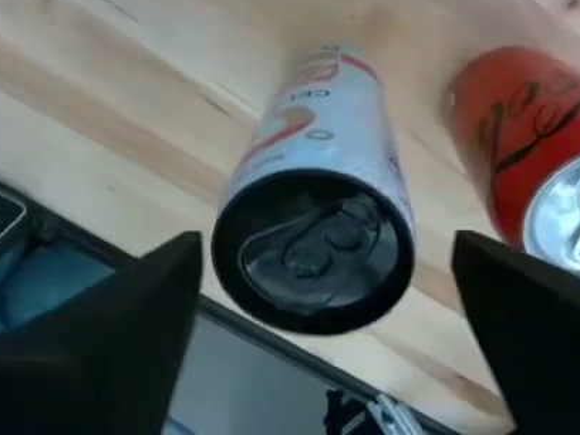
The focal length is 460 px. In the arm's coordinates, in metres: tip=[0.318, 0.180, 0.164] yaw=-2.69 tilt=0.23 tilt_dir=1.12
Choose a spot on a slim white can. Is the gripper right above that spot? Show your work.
Slim white can: pixel (319, 213)
Going straight down, the gripper lands at: (343, 225)
Error right in the picture ≈ -0.006 m
Error up in the picture ≈ 0.003 m
Picture right, in the arm's axes = (cos(yaw), sin(yaw)) = (cos(-2.69), sin(-2.69)) = (-0.900, -0.436)
Picture up, in the arm's axes = (-sin(yaw), cos(yaw)) = (0.436, -0.900)
Move = error right · picture right + error up · picture up = -0.006 · (-0.900, -0.436) + 0.003 · (0.436, -0.900) = (0.007, 0.000) m
Target = tip + move = (0.318, 0.180) + (0.007, 0.000) = (0.325, 0.180) m
Length of the move = √(0.007² + 0.000²) = 0.007 m
Lined up (within 0.02 m)? 0.007 < 0.02, so yes
